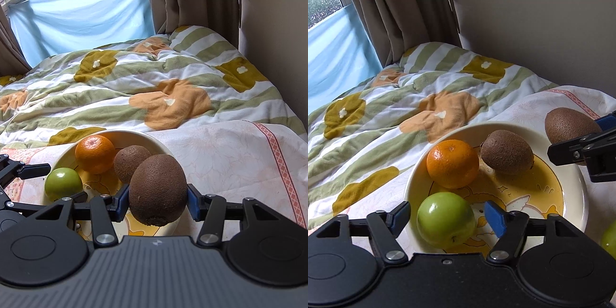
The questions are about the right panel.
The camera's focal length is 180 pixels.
- measured depth of the wall at (556, 35): 60.8 centimetres
- estimated depth of point (437, 54): 85.8 centimetres
- point (561, 50) distance from the kiwi at (507, 151): 81.0 centimetres
- the green apple at (445, 223) → the wall at (556, 35) length: 91.4 centimetres
- farther from viewpoint the kiwi at (507, 151) vs point (459, 237): The kiwi at (507, 151)
- Euclidean point (464, 225)–point (569, 220): 11.5 centimetres
- point (561, 50) distance to camera: 64.8 centimetres
